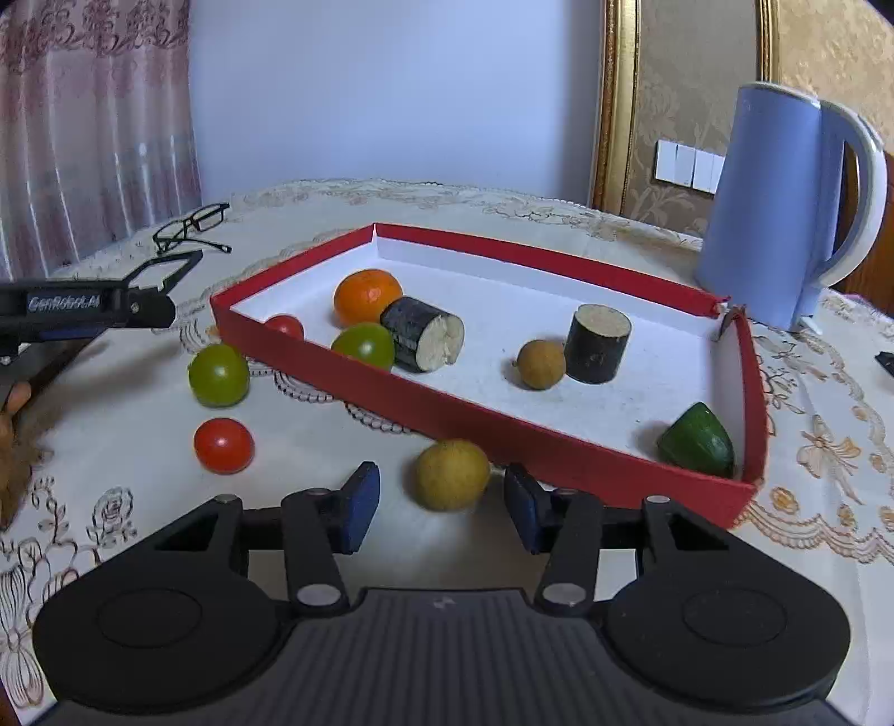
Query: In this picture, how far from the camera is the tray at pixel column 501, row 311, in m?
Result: 0.294m
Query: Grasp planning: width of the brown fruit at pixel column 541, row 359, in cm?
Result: 2.6cm
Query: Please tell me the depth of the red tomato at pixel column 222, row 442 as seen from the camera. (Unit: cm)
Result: 16.1cm
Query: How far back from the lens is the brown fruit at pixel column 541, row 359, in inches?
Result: 8.3in
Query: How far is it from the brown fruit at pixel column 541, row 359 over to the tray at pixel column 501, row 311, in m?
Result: 0.092m
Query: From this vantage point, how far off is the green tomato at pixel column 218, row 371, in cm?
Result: 19.6cm
